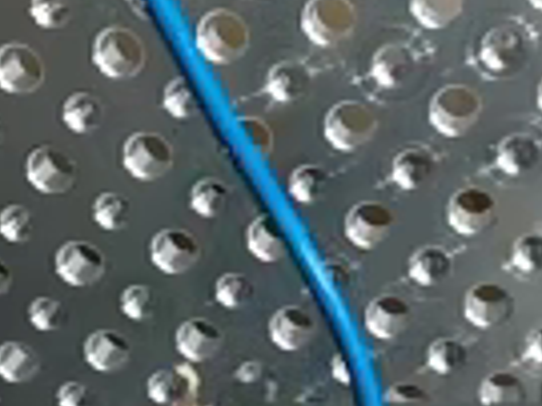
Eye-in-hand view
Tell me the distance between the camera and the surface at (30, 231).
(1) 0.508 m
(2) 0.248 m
2
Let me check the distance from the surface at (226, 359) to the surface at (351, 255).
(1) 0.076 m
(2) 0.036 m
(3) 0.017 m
2
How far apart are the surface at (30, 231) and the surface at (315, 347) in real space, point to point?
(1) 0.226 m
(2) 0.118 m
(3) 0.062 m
3
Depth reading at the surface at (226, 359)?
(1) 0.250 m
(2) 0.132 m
1
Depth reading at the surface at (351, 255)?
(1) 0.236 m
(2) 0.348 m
1
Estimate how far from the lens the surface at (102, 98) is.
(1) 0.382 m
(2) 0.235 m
2
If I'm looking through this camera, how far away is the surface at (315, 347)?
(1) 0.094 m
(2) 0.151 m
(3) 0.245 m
3
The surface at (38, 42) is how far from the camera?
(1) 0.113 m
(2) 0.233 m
2
